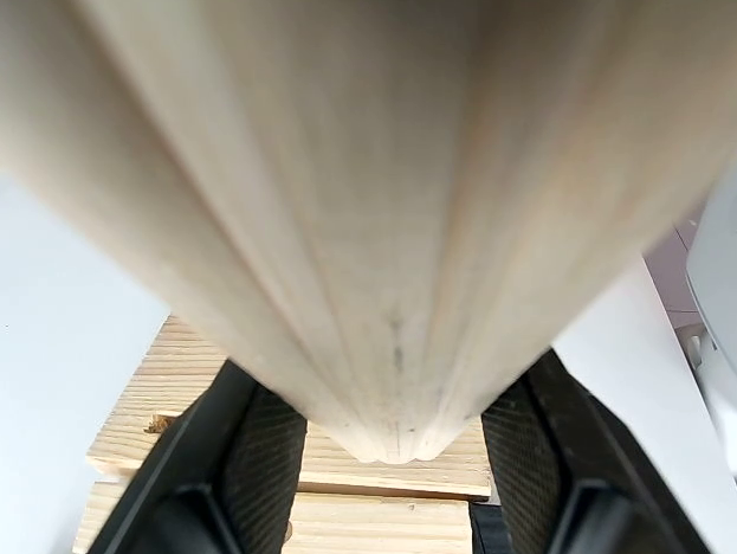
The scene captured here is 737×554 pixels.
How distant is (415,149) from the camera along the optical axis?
3.7cm

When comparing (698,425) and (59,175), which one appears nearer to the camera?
(59,175)

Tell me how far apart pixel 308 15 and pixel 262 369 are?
0.169 ft

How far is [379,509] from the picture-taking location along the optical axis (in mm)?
168

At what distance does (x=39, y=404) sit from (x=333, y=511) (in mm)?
254

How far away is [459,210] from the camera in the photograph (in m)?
0.041

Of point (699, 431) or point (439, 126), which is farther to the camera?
point (699, 431)

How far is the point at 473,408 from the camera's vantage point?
2.88 inches

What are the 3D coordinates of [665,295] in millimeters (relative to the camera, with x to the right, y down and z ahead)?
(225, 14, 264)

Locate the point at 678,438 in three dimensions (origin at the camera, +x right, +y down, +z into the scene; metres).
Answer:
(0.179, 0.093, 0.194)

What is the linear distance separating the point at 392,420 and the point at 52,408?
0.315m

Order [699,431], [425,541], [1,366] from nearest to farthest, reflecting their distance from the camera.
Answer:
1. [425,541]
2. [699,431]
3. [1,366]

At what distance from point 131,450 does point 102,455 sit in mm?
19

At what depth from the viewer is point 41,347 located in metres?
0.315

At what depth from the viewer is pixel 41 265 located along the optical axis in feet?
1.304

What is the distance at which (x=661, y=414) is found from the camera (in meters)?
0.205

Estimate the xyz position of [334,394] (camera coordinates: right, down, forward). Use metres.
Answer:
(-0.007, 0.023, 0.067)

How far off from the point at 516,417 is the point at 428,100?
2.20 inches

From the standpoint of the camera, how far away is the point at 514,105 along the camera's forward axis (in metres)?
0.035

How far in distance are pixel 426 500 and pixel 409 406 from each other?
132 mm

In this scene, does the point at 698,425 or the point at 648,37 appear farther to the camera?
the point at 698,425

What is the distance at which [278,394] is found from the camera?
6.9cm

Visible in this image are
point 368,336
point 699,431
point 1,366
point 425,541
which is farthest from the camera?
point 1,366
